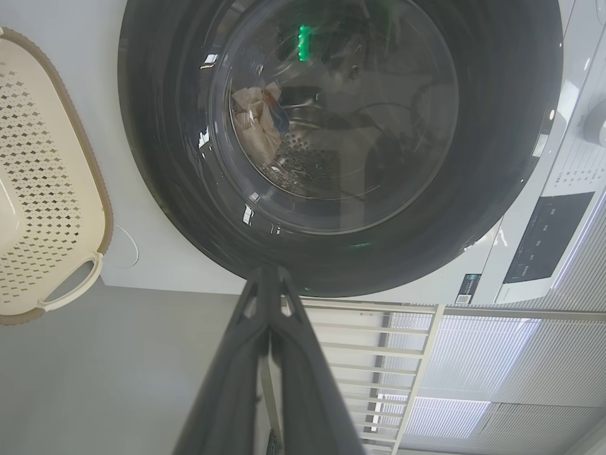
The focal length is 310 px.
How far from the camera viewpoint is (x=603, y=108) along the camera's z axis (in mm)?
336

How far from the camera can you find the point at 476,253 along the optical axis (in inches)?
17.59

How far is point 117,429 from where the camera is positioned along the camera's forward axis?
62.0 cm

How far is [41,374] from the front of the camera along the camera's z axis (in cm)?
44.2

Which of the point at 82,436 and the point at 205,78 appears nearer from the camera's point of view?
the point at 205,78

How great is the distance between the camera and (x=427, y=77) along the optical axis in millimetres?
344

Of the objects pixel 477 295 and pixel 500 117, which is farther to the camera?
pixel 477 295

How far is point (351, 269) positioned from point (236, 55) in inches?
12.08

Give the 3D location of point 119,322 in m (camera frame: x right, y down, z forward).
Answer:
(-0.392, 0.205, 0.633)

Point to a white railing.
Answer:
(379, 354)

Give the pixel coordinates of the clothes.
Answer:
(255,120)

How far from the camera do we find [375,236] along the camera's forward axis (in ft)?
1.374

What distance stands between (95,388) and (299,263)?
19.15 inches

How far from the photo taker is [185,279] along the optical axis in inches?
20.83

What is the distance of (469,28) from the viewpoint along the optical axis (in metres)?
0.295

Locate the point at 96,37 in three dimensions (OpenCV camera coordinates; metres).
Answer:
(-0.235, -0.217, 0.323)

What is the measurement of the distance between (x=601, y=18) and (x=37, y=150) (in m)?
0.647

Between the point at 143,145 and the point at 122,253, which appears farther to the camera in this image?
the point at 122,253

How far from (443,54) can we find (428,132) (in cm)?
8.1
